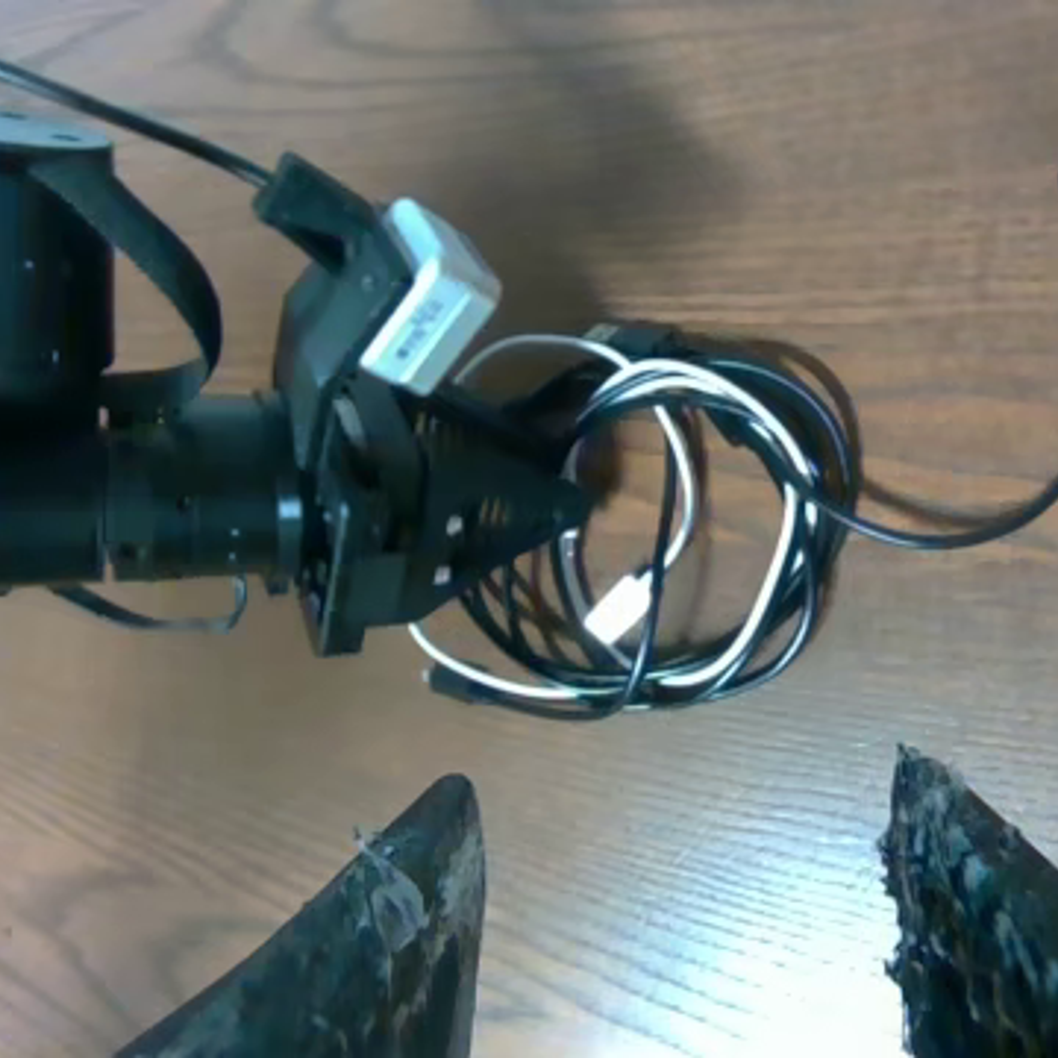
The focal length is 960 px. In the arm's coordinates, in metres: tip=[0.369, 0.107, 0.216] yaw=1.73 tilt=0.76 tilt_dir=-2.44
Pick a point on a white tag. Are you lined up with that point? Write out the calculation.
White tag: pixel (621, 606)
Going straight down, the gripper lands at: (988, 775)
Offset right in the picture ≈ -0.125 m
Offset up in the picture ≈ 0.056 m
Picture right, in the arm's axes = (cos(yaw), sin(yaw)) = (cos(1.73), sin(1.73)) = (-0.159, 0.987)
Picture up, in the arm's axes = (-sin(yaw), cos(yaw)) = (-0.987, -0.159)
Move = offset right * picture right + offset up * picture up = -0.125 * (-0.159, 0.987) + 0.056 * (-0.987, -0.159) = (-0.035, -0.132) m
New position = tip + move = (0.369, 0.107) + (-0.035, -0.132) = (0.334, -0.025) m
Length of the move = sqrt((-0.035)^2 + (-0.132)^2) = 0.137 m
Lined up (within 0.02 m)? 0.137 >= 0.02, so no
